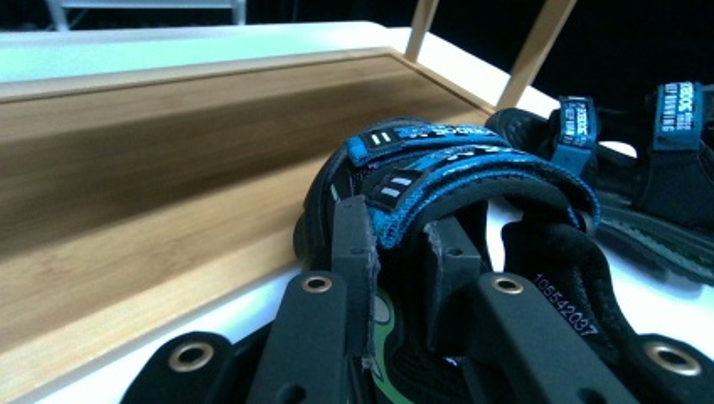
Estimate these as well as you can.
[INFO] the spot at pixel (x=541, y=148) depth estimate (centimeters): 23.9
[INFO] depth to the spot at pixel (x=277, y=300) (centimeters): 17.8
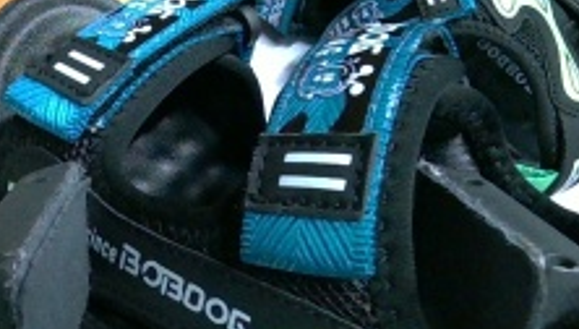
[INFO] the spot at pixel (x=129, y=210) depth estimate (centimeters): 9.2
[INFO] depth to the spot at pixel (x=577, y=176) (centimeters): 19.7
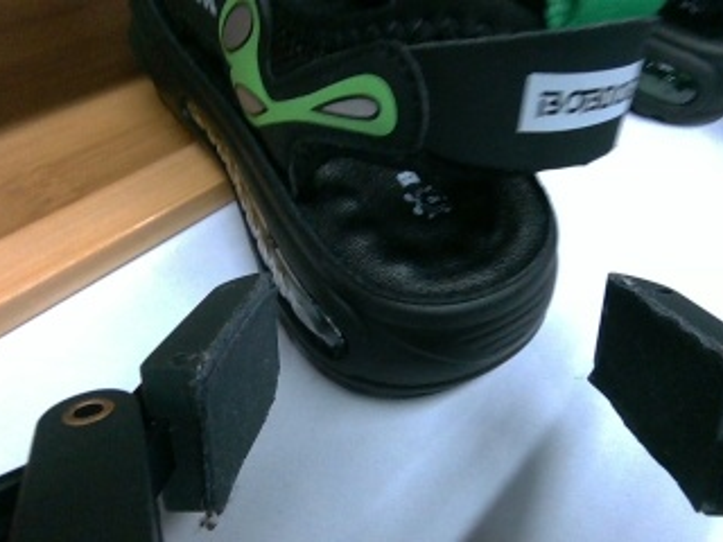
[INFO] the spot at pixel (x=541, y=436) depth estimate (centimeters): 11.1
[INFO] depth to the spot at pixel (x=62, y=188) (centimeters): 14.6
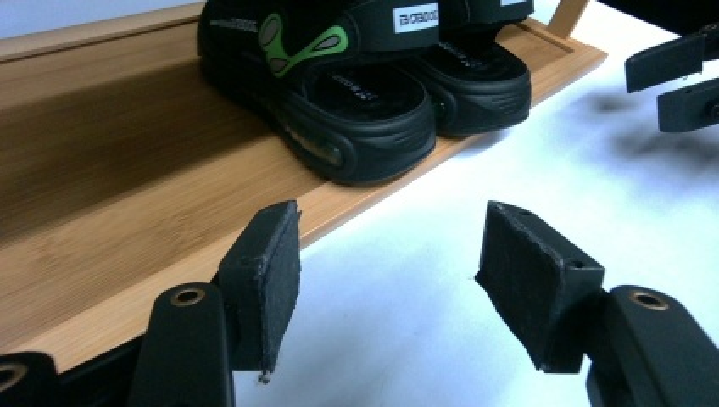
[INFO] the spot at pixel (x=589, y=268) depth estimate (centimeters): 6.8
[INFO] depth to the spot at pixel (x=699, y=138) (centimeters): 25.9
